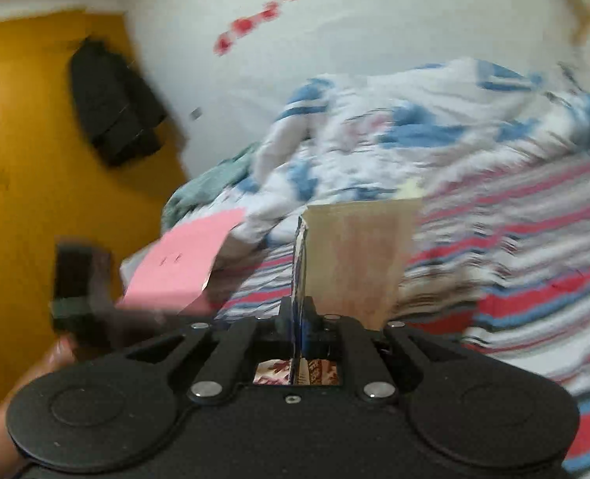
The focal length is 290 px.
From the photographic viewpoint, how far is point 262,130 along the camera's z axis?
154.1 cm

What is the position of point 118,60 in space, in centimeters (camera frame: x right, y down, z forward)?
(-109.2, -111.1, 130.5)

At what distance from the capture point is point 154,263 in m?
0.731

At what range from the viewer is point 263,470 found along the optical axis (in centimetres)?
3.7

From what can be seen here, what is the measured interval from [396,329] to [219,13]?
6.185 ft

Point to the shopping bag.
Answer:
[355,258]

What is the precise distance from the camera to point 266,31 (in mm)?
1271

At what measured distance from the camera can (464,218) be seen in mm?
448

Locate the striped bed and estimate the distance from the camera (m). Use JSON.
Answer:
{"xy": [527, 266], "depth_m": 0.250}

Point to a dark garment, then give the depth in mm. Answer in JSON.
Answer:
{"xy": [116, 106], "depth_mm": 1231}

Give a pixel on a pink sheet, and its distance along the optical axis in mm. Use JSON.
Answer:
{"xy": [186, 258], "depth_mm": 659}

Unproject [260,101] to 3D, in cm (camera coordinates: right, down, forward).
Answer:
(-18.6, -75.6, 147.0)

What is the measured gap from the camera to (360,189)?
0.712 metres

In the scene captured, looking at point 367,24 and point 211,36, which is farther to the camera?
point 211,36

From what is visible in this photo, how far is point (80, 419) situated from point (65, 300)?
0.173 metres

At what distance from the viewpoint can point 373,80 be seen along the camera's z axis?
857mm

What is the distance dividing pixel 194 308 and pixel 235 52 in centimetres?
148.4

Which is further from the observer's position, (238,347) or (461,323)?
(461,323)

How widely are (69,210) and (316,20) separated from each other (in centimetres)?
156.8

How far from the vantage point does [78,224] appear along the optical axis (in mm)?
1183
